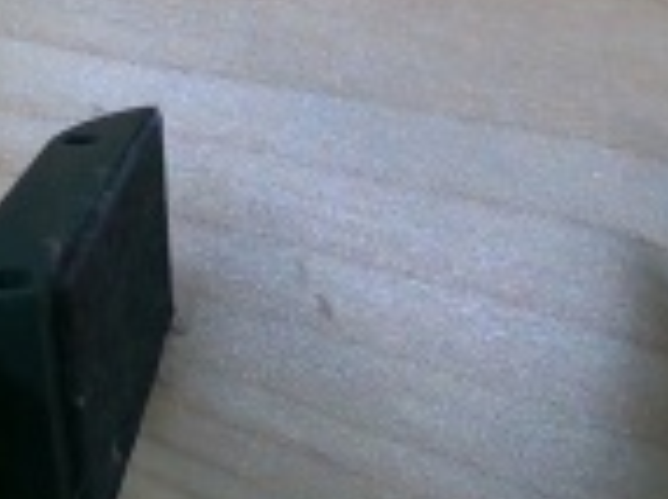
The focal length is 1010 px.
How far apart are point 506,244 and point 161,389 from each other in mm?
40

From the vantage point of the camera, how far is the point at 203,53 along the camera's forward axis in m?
0.120

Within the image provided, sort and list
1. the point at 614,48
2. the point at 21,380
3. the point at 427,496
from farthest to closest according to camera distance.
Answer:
the point at 614,48, the point at 427,496, the point at 21,380

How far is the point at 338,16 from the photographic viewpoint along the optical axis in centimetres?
12.3

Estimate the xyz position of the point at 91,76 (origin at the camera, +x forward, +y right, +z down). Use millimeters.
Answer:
(119, -29, -21)

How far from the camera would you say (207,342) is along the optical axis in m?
0.106

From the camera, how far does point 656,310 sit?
0.107m

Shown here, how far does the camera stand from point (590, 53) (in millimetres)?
120

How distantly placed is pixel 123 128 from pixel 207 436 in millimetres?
33

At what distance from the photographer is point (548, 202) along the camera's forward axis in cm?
11.2

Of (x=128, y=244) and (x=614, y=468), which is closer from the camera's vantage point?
(x=128, y=244)

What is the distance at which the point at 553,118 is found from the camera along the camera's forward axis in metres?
0.117

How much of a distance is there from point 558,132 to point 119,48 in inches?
2.10

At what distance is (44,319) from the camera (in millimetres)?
64

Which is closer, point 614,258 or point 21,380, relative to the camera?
point 21,380

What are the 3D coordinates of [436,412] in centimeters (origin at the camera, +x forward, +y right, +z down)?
(10.3, 1.0, 1.6)

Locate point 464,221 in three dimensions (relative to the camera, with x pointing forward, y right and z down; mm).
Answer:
(111, 14, -3)

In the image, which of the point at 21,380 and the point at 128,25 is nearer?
the point at 21,380

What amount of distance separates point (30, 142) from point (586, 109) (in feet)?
0.212

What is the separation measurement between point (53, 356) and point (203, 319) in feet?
0.138

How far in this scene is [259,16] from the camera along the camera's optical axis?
0.123 m

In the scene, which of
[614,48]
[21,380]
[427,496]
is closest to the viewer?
[21,380]
